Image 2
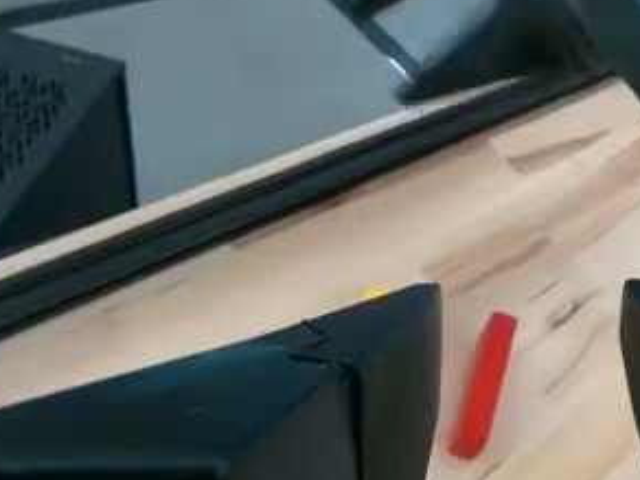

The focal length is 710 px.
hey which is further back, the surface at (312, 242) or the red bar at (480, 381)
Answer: surface at (312, 242)
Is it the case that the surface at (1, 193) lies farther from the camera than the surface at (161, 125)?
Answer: No.
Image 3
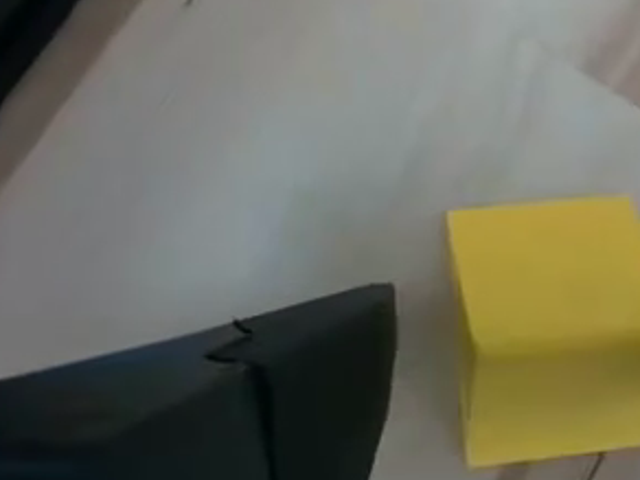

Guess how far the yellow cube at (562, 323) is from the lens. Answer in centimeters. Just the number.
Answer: 8.8
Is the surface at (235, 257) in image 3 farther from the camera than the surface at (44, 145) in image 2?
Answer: No.
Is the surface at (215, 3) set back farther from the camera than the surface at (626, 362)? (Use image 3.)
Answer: Yes.
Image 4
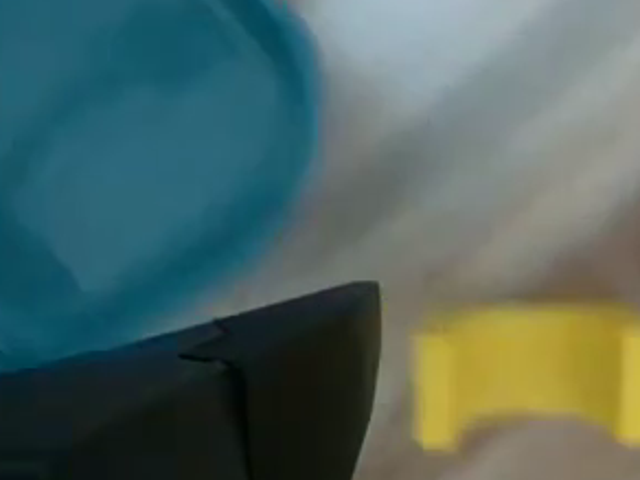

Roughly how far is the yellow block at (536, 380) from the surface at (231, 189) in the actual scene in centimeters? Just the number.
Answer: 9.5
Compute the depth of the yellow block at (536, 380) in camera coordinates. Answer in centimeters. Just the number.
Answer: 17.7
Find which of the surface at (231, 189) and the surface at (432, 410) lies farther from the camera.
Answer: surface at (231, 189)
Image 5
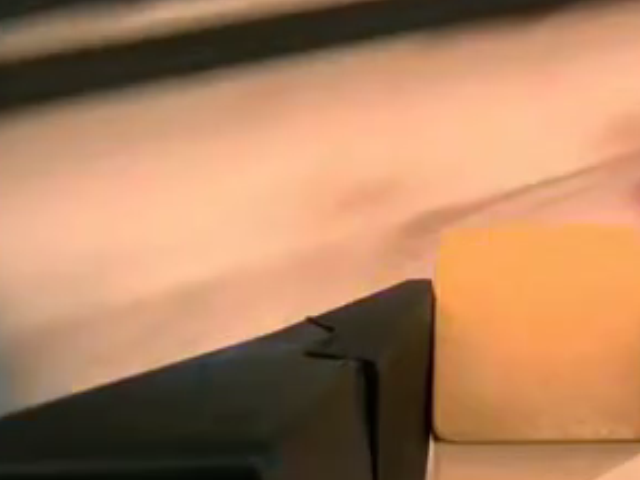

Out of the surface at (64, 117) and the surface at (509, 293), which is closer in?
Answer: surface at (509, 293)
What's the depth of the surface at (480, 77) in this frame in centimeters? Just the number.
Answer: 36.1
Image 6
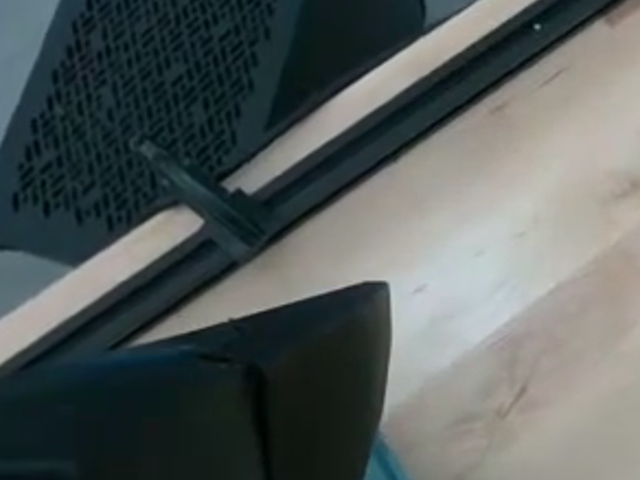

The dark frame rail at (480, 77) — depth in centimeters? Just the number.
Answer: 33.1
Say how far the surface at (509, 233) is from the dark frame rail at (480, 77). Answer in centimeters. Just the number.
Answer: 7.7
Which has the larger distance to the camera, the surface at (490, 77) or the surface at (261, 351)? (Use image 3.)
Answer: surface at (490, 77)
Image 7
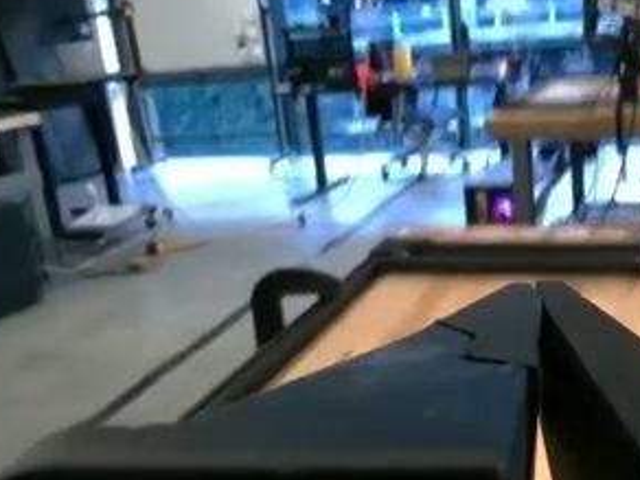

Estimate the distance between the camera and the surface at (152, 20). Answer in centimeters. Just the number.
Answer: 529.0
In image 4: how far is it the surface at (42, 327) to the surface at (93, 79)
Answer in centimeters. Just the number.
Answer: 6.7
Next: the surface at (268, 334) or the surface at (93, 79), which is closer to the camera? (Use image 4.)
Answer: surface at (268, 334)
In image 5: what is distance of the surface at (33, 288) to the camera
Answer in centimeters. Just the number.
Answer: 31.6
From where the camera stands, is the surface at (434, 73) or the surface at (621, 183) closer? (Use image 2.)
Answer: surface at (434, 73)
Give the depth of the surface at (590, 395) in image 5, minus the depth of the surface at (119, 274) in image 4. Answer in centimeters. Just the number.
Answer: -12.5
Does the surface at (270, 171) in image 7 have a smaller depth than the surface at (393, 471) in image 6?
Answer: No.
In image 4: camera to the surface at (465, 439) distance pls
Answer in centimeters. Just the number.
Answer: 20.0
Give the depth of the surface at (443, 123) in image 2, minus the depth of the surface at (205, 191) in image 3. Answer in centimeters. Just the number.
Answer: 37.9
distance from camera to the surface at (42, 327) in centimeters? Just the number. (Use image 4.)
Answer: 20.9
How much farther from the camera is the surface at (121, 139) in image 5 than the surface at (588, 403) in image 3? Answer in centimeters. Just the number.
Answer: 24.3
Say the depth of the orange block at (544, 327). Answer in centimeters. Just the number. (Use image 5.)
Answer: 8.6
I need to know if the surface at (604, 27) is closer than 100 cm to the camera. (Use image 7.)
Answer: Yes.
